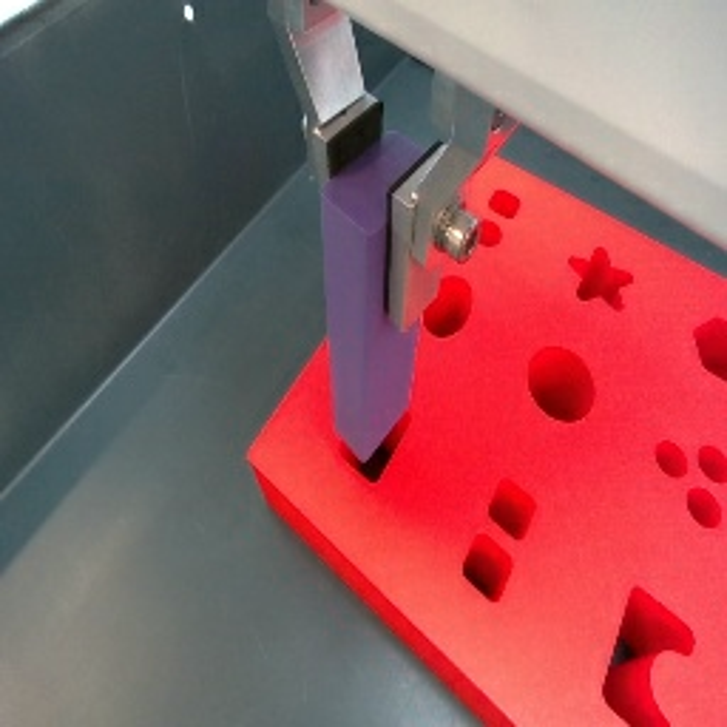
Prompt: how far point column 120, row 257 from point column 509, row 285
In centimetres, please.
Response: About 24.8cm

Prompt: Going by depth from the camera, is point column 509, row 285 the nearer one relative to point column 134, row 308?
Response: Yes

Prompt: Quick one: point column 396, row 103 or point column 80, row 308, which is farther out from the camera?
Response: Point column 396, row 103

Prompt: Let me know the depth of point column 188, row 117. In centimetres, please.
Response: About 30.0cm

